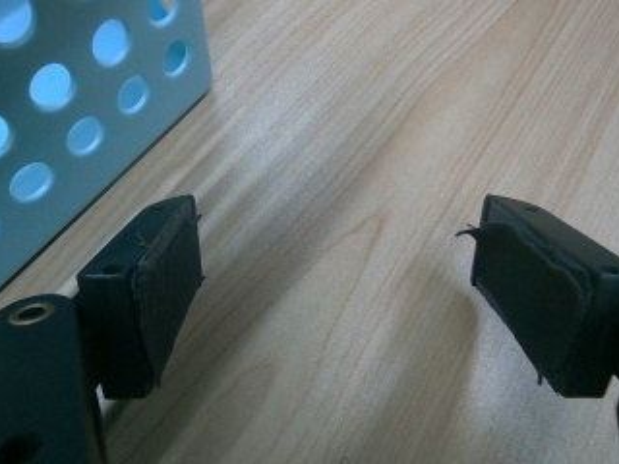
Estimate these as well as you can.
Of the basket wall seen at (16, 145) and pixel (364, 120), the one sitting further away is pixel (364, 120).
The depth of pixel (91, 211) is 0.111 m.
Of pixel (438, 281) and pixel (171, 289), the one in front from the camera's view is pixel (171, 289).
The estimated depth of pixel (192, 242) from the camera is 0.090 m.
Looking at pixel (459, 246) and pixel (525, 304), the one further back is pixel (459, 246).
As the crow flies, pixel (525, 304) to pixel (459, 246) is 0.034 m.
